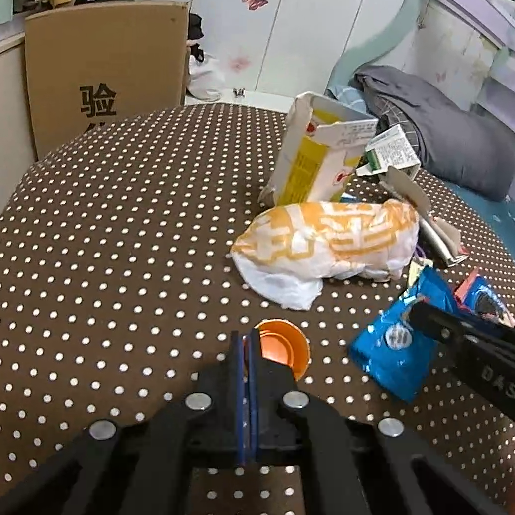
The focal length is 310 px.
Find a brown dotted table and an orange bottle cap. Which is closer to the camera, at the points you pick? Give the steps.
Brown dotted table: at (120, 239), depth ~ 19.2 cm
Orange bottle cap: at (284, 348), depth ~ 13.6 cm
Compare the depths: 13.6 < 19.2
Closer: orange bottle cap
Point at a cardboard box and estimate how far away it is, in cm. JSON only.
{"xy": [105, 75], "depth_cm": 62.7}
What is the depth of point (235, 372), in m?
0.092
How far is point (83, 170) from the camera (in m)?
0.232
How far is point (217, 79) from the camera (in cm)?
114.2
